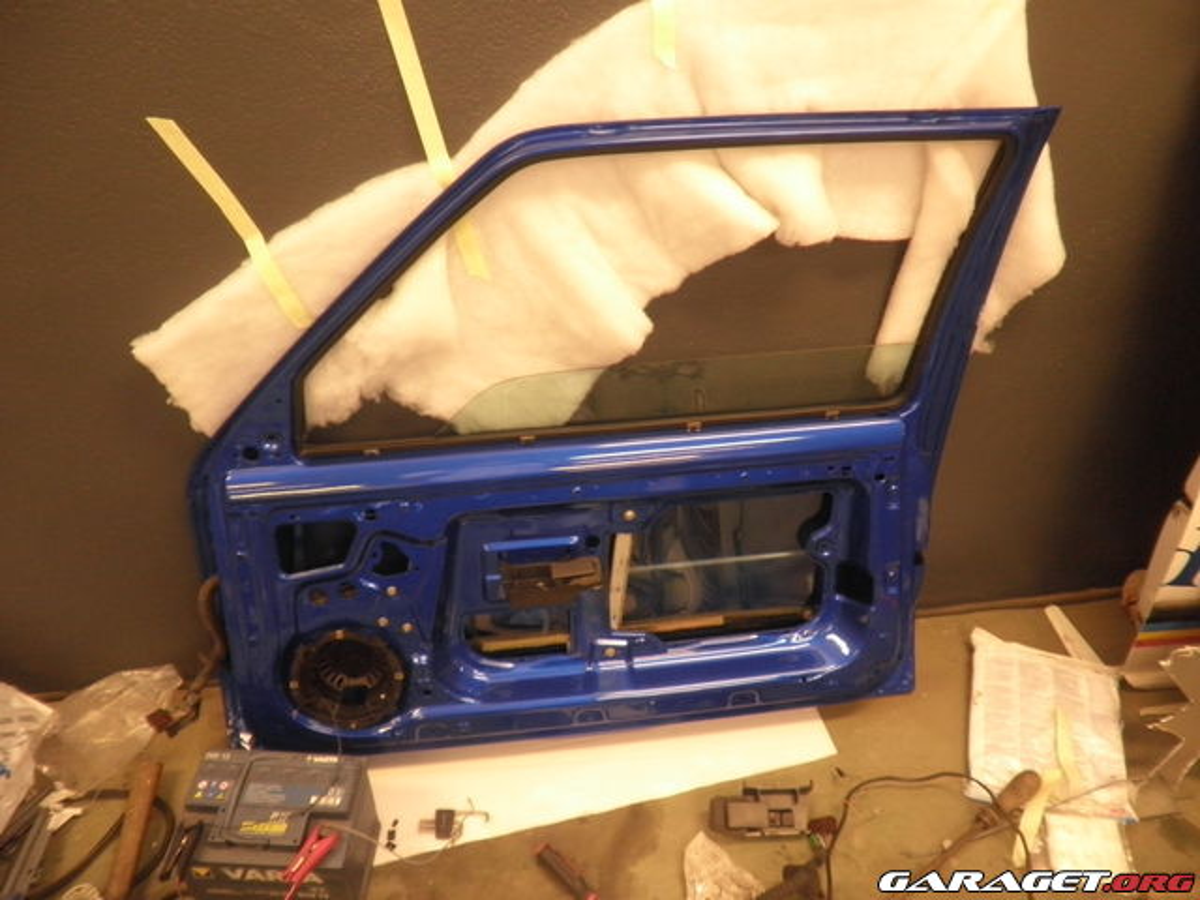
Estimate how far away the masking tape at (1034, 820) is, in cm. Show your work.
Endpoints: (1049, 772), (1020, 867)
Real size ≈ 16.6 cm
Size in pixels = √((1049 - 1020)² + (867 - 772)²) = 99 px
Focal length ≈ 900 px
Distance from the camera = focal length · real size / size in pixels = 900 · 16.6 / 99 = 150.9 cm
